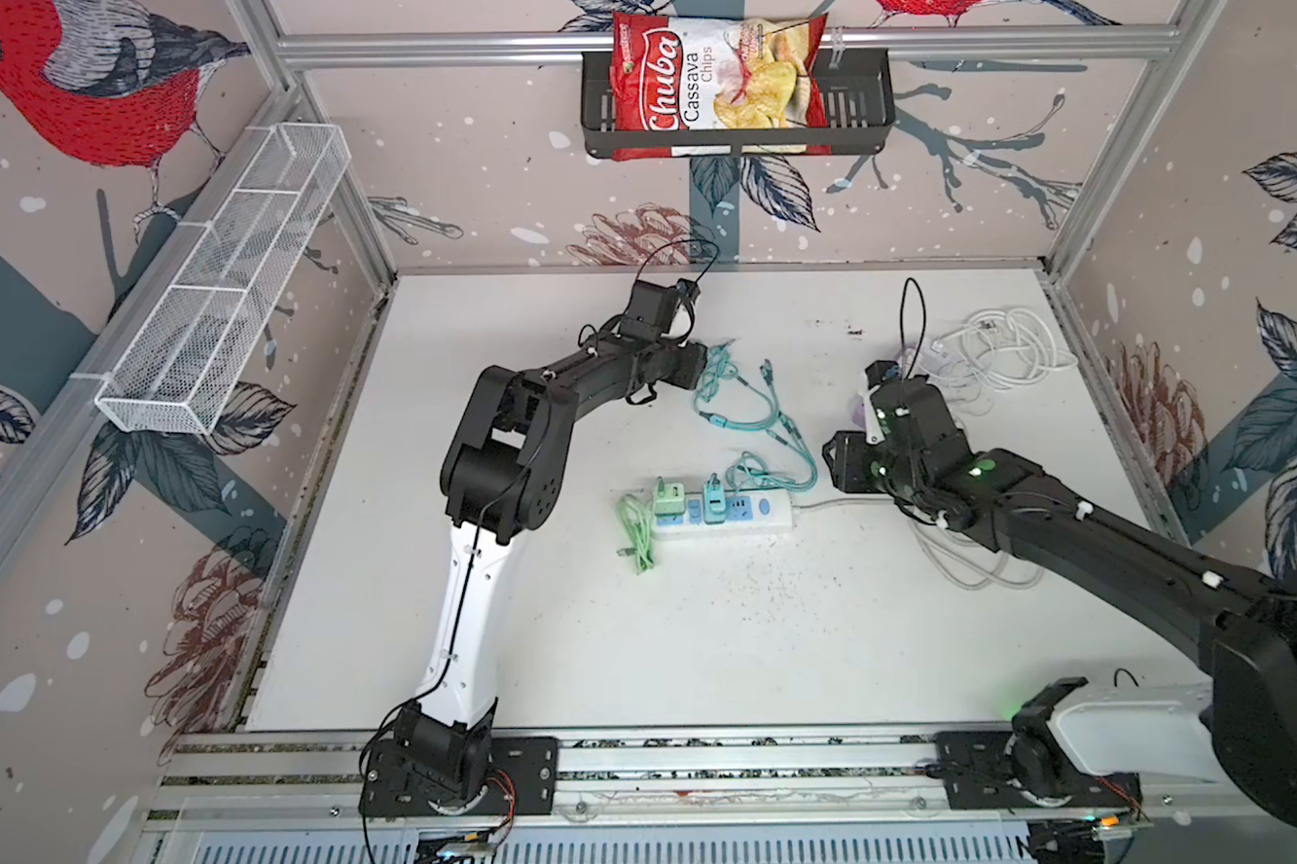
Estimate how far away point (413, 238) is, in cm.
124.7
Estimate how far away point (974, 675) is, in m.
0.819
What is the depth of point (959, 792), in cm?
72.8
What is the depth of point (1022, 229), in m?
1.241
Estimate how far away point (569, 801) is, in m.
0.734
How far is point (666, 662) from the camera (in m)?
0.825
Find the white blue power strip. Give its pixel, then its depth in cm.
(740, 509), 91.7 cm
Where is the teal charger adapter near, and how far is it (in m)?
(714, 493), 0.881 m
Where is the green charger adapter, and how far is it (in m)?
(670, 497), 0.881 m
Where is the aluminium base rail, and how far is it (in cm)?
(663, 809), 72.8 cm
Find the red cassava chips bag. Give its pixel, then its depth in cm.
(685, 89), 90.9 cm
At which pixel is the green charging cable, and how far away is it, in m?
(639, 522), 0.906 m
